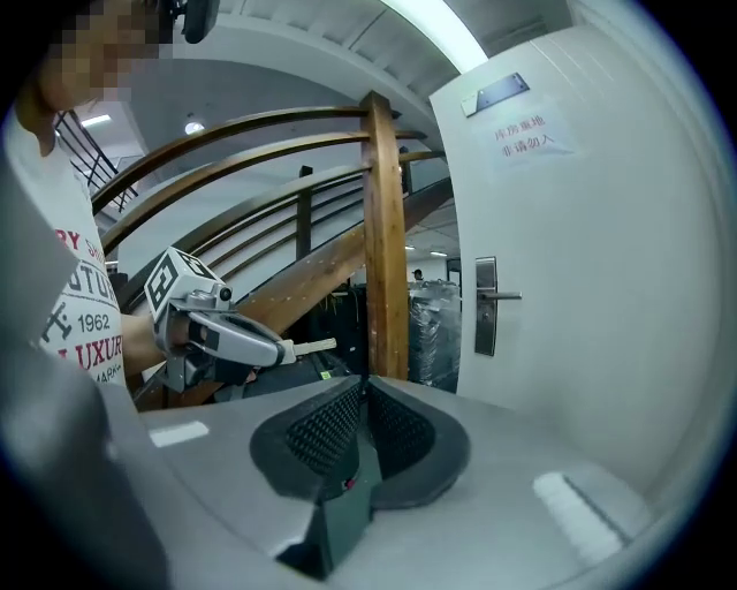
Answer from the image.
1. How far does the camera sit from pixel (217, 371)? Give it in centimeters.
Maybe 16.9 centimeters.
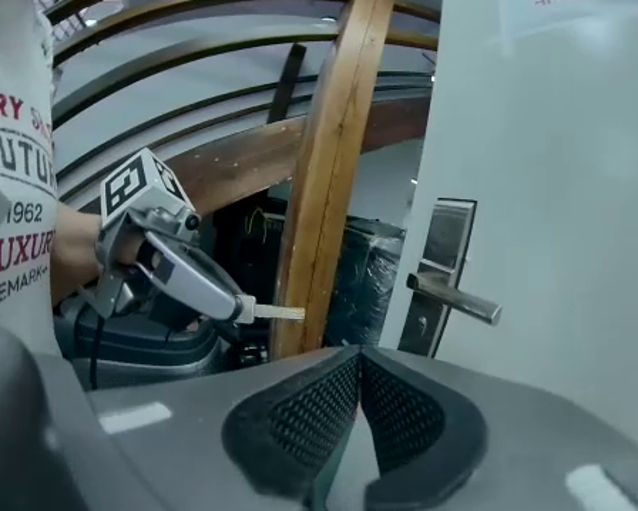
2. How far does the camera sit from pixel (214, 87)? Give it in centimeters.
Maybe 160.3 centimeters.
